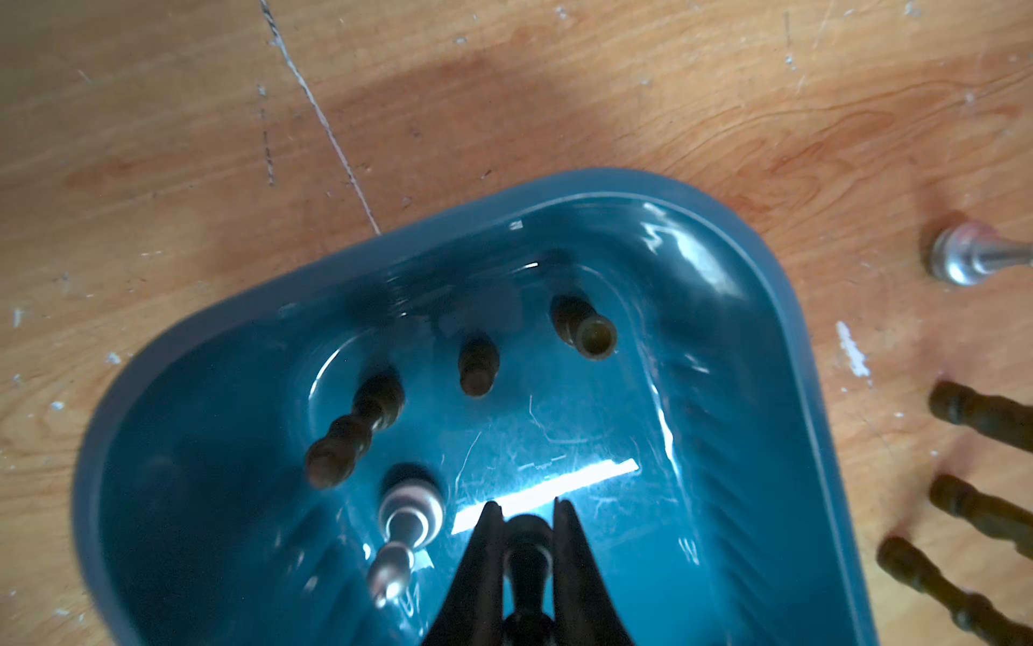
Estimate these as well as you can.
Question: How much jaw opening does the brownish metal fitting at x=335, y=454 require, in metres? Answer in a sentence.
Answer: Side to side, the width of the brownish metal fitting at x=335, y=454 is about 0.012 m.

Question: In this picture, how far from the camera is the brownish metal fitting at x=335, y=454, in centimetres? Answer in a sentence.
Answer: From the viewpoint of this photo, the brownish metal fitting at x=335, y=454 is 9.4 cm away.

